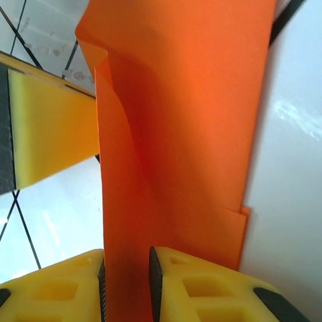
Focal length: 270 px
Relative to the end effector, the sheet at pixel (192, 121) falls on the right.
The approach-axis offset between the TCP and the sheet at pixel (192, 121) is 0.8 in.
